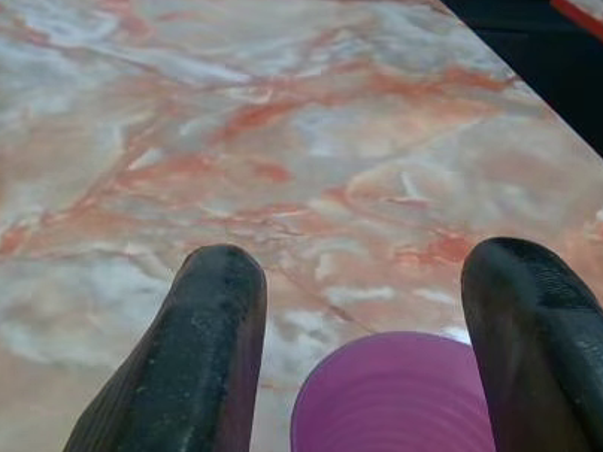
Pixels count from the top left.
> please estimate depth for point x=448, y=258
A) 77.2 inches B) 24.2 inches C) 43.3 inches D) 13.6 inches
D
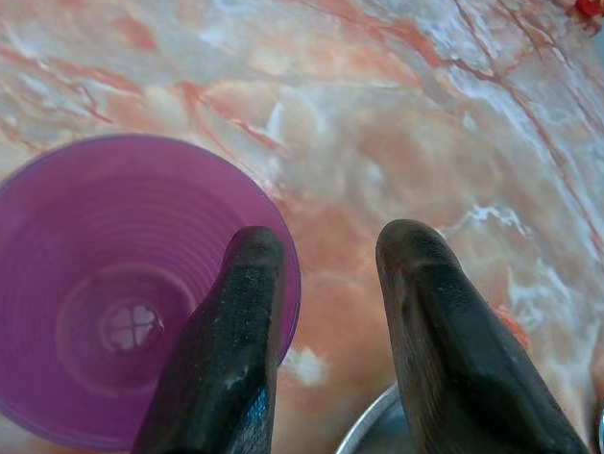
> please estimate depth for the translucent purple cup near x=130, y=292
A) 3.2 inches B) 6.0 inches
B
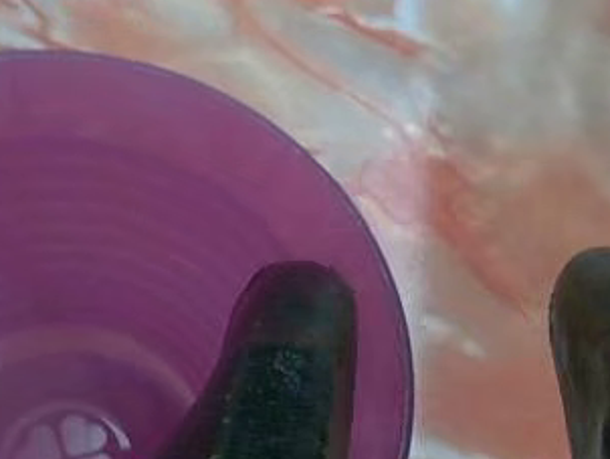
> please estimate depth for point x=451, y=191
A) 8.2 inches B) 5.5 inches
A
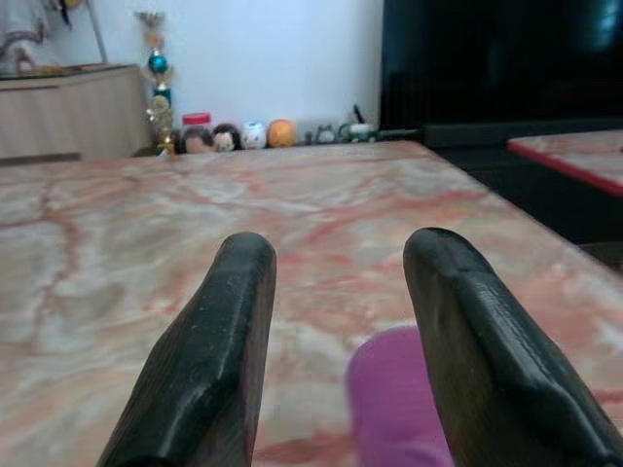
> please estimate depth for point x=265, y=340
A) 8.7 inches B) 3.5 inches C) 5.5 inches D) 2.2 inches
B
